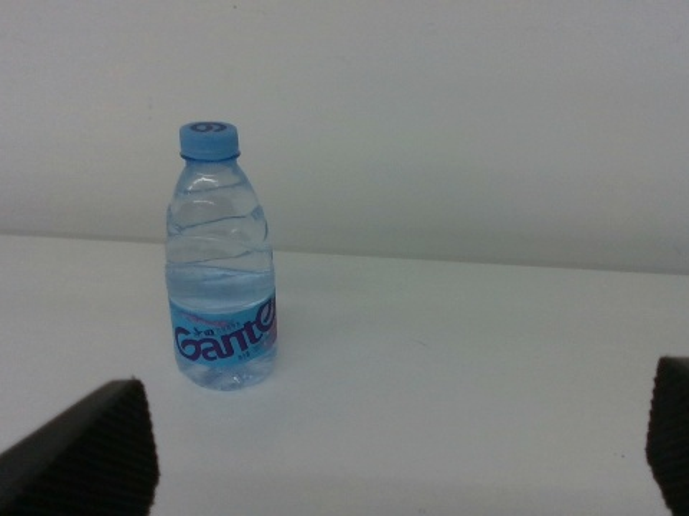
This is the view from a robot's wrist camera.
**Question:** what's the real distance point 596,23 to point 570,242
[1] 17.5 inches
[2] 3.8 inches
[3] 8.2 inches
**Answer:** [3] 8.2 inches

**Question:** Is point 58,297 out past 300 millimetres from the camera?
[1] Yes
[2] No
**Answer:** [1] Yes

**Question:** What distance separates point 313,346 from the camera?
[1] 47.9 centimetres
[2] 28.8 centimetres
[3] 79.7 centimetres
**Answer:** [1] 47.9 centimetres

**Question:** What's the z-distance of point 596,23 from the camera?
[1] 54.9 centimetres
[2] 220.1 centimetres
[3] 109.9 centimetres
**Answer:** [1] 54.9 centimetres

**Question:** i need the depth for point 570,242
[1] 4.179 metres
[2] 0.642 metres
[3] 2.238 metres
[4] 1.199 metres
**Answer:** [2] 0.642 metres

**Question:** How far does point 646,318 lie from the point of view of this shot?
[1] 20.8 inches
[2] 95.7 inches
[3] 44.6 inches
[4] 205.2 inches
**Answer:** [1] 20.8 inches

